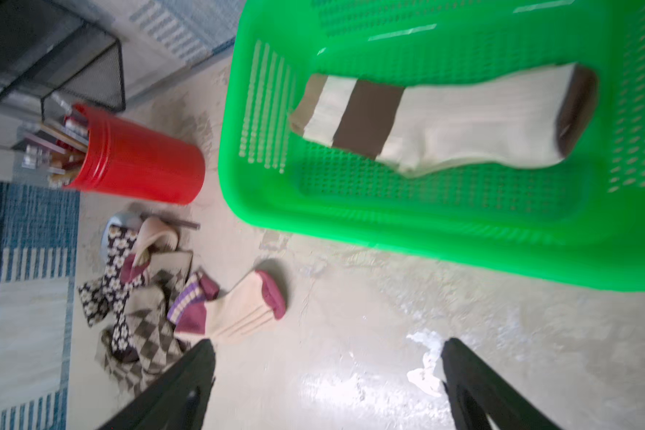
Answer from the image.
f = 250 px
**Question:** How far forward must the end effector still travel before its fingertips come level with the green basket located at 578,222? Answer in inches. Roughly is fine.
**Answer:** The gripper's remaining advance to be level with the green basket located at 578,222 is 5 in.

**Question:** Must the end effector translate rightward to align with the green basket located at 578,222? Reply YES or NO.
**Answer:** YES.

